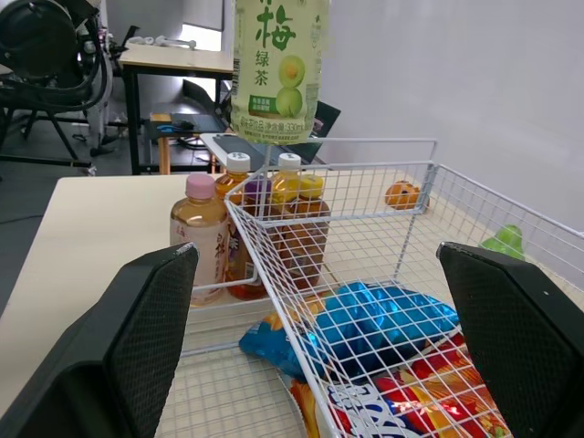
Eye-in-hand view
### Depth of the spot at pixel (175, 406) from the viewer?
I'd say 12.7 inches.

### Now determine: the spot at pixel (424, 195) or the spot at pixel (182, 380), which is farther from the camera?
It's the spot at pixel (424, 195).

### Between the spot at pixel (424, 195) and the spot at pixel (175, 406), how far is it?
They're about 13.2 inches apart.

